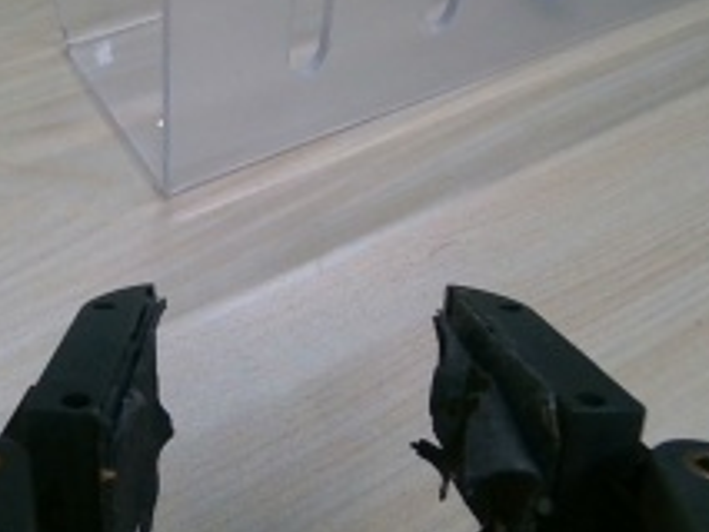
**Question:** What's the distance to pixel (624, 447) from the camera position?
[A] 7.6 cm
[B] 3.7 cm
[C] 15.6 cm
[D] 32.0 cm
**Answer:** [A]

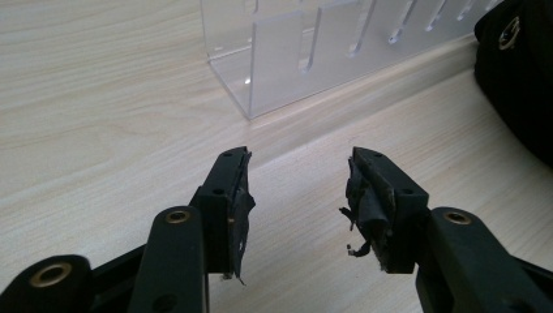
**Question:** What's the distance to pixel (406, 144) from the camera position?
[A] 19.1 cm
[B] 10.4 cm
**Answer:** [A]

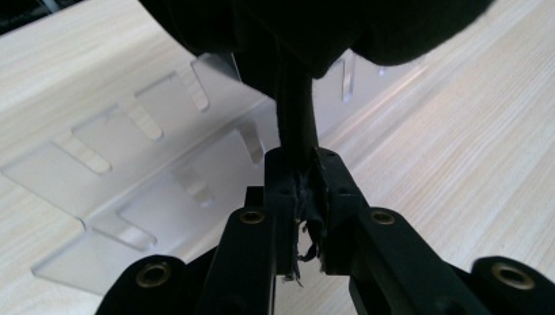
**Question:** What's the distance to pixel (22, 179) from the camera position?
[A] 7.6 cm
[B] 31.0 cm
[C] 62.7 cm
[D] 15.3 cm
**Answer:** [D]

